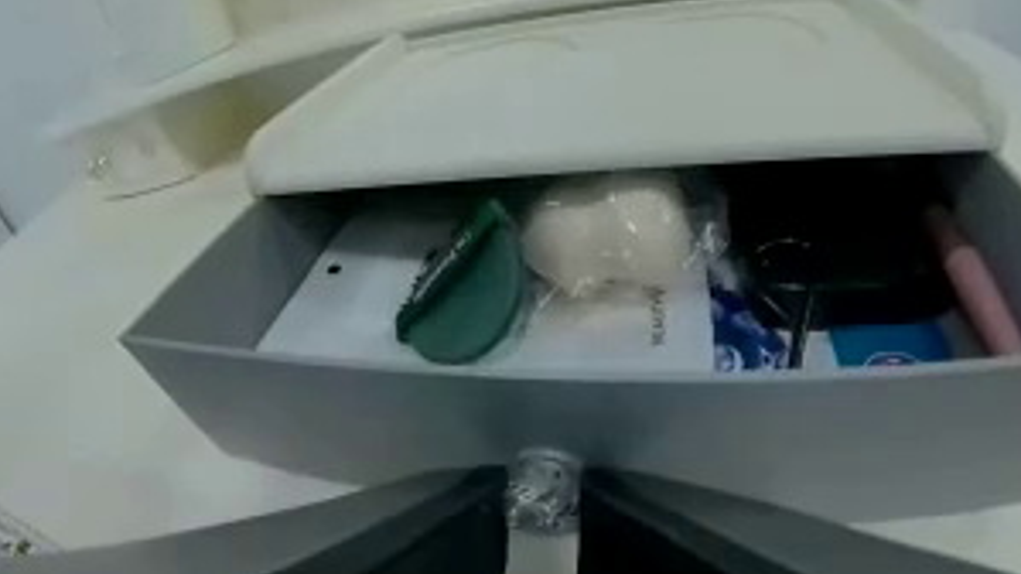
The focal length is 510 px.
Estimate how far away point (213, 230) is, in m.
0.320
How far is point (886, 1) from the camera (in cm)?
17.4
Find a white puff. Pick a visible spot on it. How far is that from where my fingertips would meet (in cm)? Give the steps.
Where the fingertips would meet: at (523, 471), depth ≈ 10.7 cm
White puff: at (609, 240), depth ≈ 14.4 cm
Forward = object depth - fingertip depth = 14.4 - 10.7 = 3.7 cm
Right of the fingertips ≈ 2.2 cm
Down from the fingertips ≈ -5.0 cm
Distance = sqrt(forward^2 + right^2 + down^2) = sqrt(3.7^2 + 2.2^2 + (-5.0)^2) = 6.6 cm
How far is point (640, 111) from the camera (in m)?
0.154
